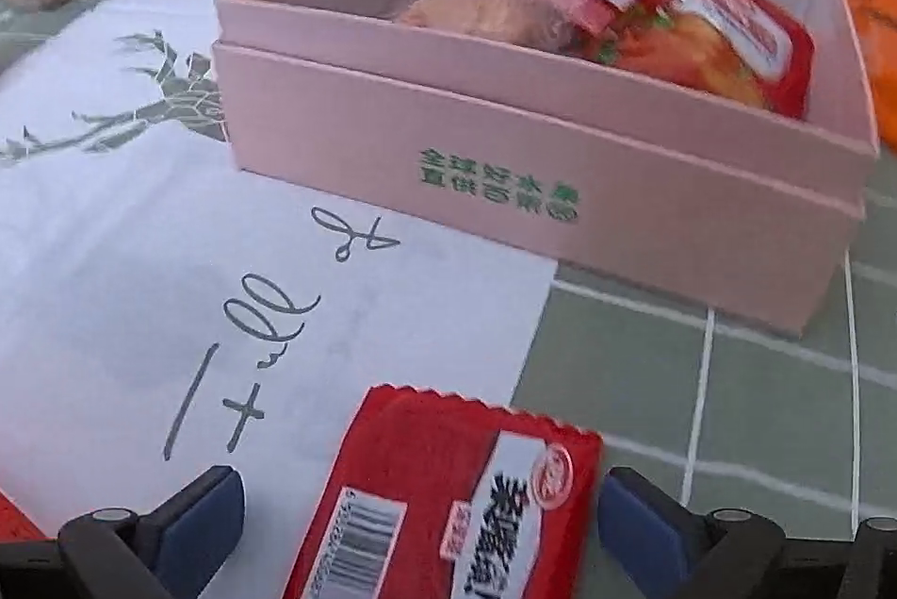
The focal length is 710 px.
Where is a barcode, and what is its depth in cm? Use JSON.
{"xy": [354, 557], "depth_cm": 12.6}
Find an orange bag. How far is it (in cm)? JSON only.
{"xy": [895, 45], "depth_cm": 24.5}
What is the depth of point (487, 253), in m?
0.215
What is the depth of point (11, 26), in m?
0.357
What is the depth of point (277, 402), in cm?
17.9
